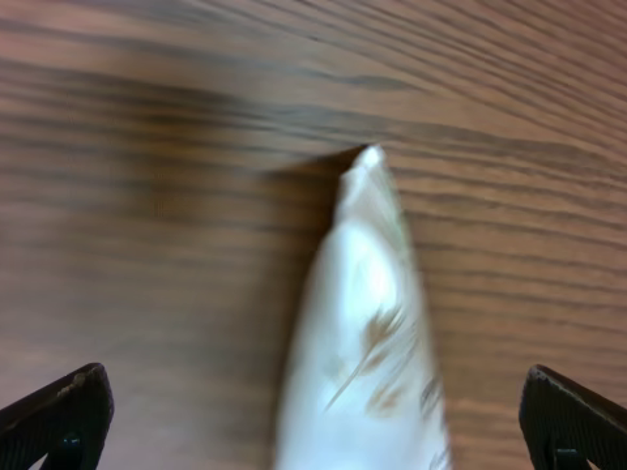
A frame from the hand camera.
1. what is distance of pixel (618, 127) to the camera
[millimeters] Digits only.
183
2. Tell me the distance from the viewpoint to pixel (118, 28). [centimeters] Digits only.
12.9
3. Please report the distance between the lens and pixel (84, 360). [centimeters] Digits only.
14.8
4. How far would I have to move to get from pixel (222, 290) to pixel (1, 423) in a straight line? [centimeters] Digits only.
9.1
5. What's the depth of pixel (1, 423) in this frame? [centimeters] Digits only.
6.6
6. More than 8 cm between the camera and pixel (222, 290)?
yes
